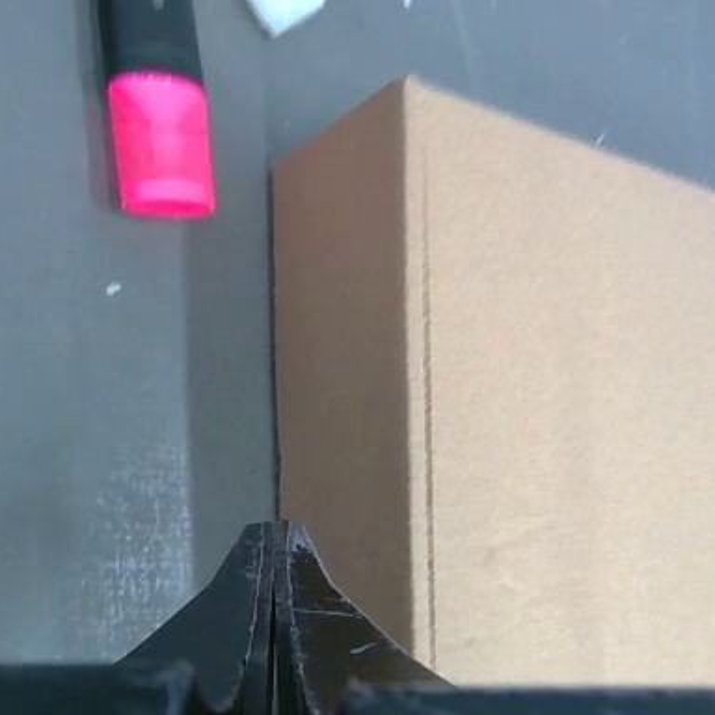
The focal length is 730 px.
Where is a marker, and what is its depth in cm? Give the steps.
Pixel: (159, 116)
Edges: (111, 113), (207, 102)
Apparent span = sqrt((207 - 111)**2 + (113 - 102)**2) = 97 px
Actual span ~ 2.6 cm
Depth = focal length * actual span / apparent span = 730 * 2.6 / 97 = 19.6 cm
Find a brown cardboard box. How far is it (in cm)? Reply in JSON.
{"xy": [568, 367], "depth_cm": 19.5}
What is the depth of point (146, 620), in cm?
19.7
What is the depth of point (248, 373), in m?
0.216
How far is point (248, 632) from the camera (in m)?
0.090
